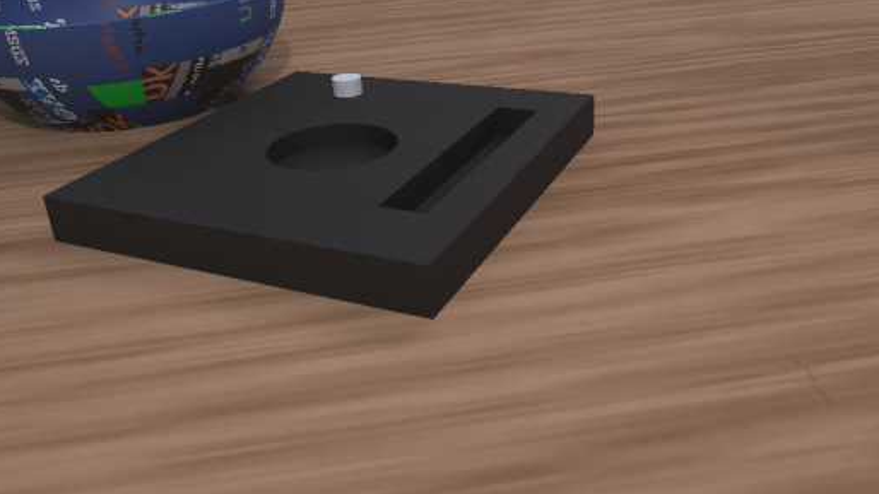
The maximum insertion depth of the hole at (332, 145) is 7 millimetres.
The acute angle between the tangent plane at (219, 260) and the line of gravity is 0 deg.
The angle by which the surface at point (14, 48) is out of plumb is 9 deg.
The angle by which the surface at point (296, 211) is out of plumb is 90 deg.
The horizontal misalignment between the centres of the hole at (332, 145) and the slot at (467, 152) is 44 millimetres.
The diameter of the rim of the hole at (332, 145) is 41 millimetres.
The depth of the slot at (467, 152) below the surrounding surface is 10 millimetres.
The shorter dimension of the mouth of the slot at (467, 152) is 14 millimetres.
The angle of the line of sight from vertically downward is 63 deg.
